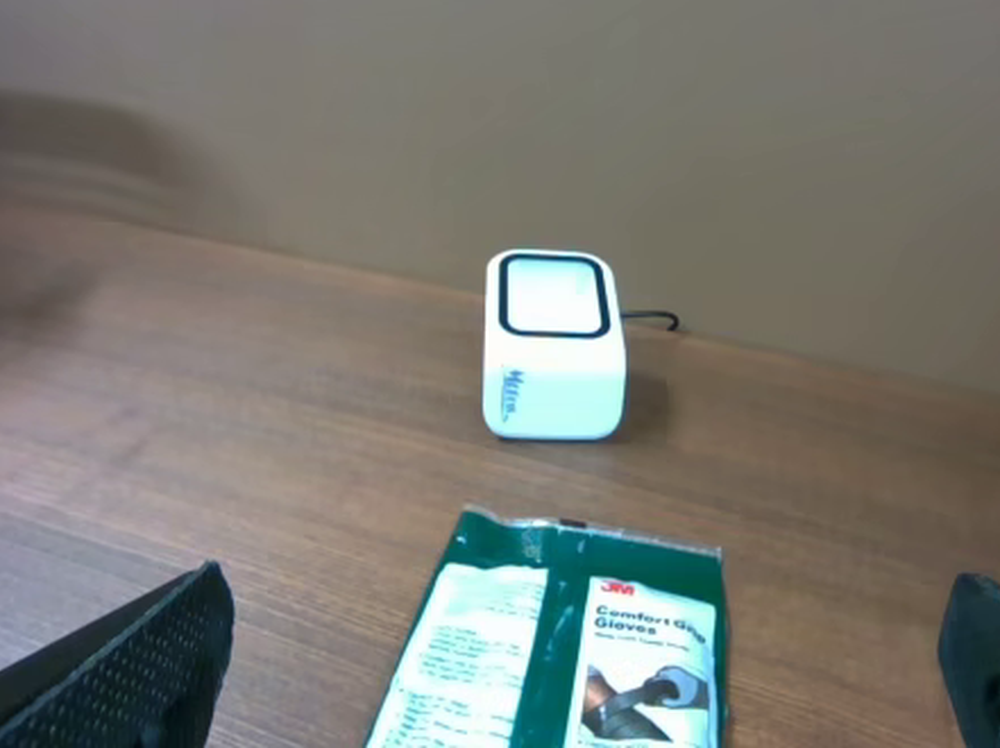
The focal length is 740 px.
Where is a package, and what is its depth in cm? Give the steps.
Position in the image: (565, 642)
Opposite edges: (413, 629), (726, 629)
Size in the image = 726 - 413 = 313 px
Physical size ≈ 14.0 cm
Depth = focal length × physical size / size in the image = 740 × 14.0 / 313 = 33.1 cm
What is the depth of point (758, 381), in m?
0.570
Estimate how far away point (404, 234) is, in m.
0.687
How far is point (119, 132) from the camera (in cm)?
73.4
